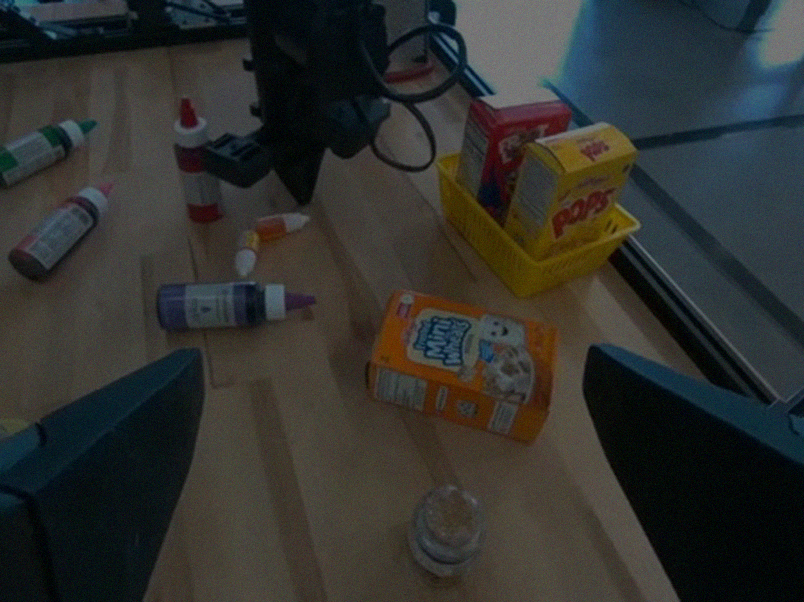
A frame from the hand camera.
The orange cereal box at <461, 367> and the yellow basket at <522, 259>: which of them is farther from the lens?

The yellow basket.

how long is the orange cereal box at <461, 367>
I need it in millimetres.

Approximately 120mm.

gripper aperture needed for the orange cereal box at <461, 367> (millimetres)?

Approximately 83mm.

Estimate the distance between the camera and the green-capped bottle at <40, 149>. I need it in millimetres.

Approximately 576mm.

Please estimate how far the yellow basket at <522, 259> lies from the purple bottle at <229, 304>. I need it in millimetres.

Approximately 230mm.

